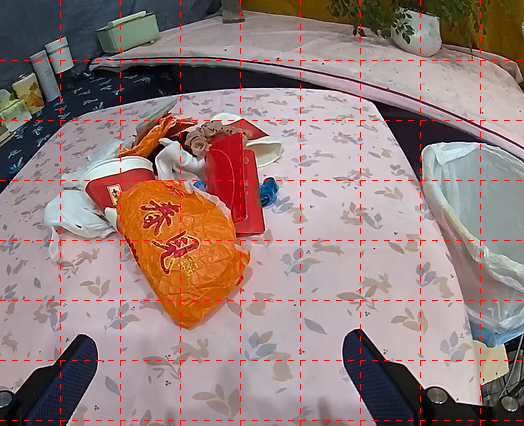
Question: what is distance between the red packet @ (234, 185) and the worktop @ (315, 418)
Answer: The real-world distance between the red packet @ (234, 185) and the worktop @ (315, 418) is approximately 222 millimeters.

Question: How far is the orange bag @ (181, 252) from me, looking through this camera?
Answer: Judging by eye, the orange bag @ (181, 252) is 295 millimeters from the camera.

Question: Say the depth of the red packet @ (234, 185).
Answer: In camera coordinates, the red packet @ (234, 185) has a depth of 349 millimeters.

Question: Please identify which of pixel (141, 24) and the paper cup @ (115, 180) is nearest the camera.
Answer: Looking at pixel (141, 24) and the paper cup @ (115, 180), what sits nearer the lens is the paper cup @ (115, 180).

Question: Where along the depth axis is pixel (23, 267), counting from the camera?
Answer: Relative to the camera, pixel (23, 267) sits at a depth of 376 millimeters.

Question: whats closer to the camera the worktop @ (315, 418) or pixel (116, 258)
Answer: Between the worktop @ (315, 418) and pixel (116, 258), the one that comes first in depth is the worktop @ (315, 418).

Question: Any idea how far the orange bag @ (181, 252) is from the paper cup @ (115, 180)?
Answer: A string stretched from the orange bag @ (181, 252) to the paper cup @ (115, 180) would measure 190 millimeters.

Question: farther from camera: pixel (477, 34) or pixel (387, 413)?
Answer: Of pixel (477, 34) and pixel (387, 413), the one farther from the camera is pixel (477, 34).

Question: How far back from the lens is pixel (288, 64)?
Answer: Pixel (288, 64) appears at a camera distance of 712 millimeters.

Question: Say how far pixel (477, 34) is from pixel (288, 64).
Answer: Measured point to point, pixel (477, 34) and pixel (288, 64) are 929 millimeters apart.

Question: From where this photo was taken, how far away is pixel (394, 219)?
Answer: Along the camera's viewing axis, pixel (394, 219) is 362 millimeters out.

